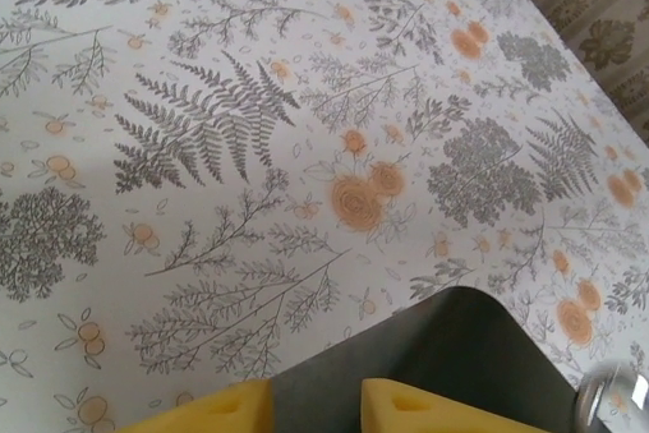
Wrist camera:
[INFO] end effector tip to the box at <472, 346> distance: 2.0 inches
